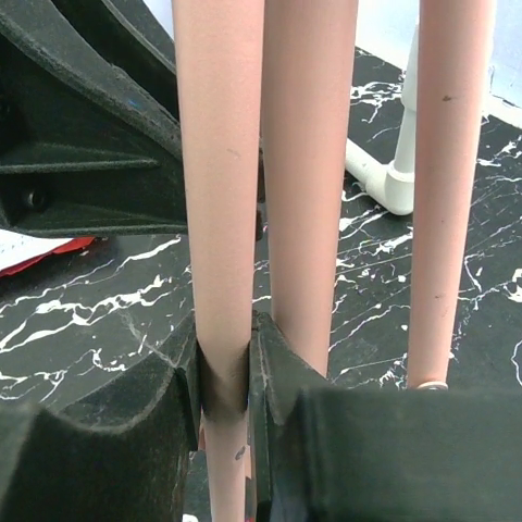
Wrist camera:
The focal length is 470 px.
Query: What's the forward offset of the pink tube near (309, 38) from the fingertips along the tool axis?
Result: 0.7 centimeters.
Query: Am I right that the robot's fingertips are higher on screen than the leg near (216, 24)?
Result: No.
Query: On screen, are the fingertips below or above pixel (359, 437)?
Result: The fingertips appear above pixel (359, 437) in the frame.
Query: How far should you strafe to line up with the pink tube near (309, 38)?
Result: Just about 1.9 centimeters right.
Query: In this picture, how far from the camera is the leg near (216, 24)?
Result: That's 6.9 centimeters.
